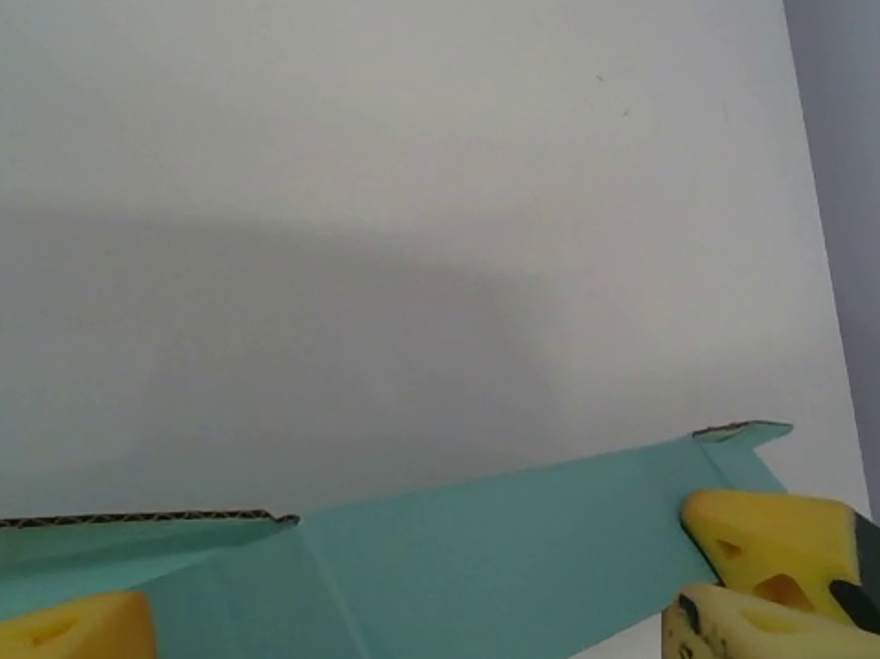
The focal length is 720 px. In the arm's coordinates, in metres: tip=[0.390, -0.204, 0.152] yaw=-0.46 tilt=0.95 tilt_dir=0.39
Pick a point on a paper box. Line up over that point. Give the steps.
Paper box: pixel (351, 650)
Going straight down, the gripper lands at: (258, 596)
Error right in the image ≈ 0.016 m
Error up in the image ≈ -0.010 m
Image right, in the arm's axes = (cos(yaw), sin(yaw)) = (cos(-0.46), sin(-0.46)) = (0.896, -0.444)
Image up, in the arm's axes = (-sin(yaw), cos(yaw)) = (0.444, 0.896)
Move = error right · image right + error up · image up = 0.016 · (0.896, -0.444) + (-0.010) · (0.444, 0.896) = (0.010, -0.016) m
New position = tip + move = (0.390, -0.204) + (0.010, -0.016) = (0.400, -0.220) m
Length of the move = √(0.010² + (-0.016)²) = 0.019 m
Lined up already (within 0.02 m)? 0.019 < 0.02, so yes
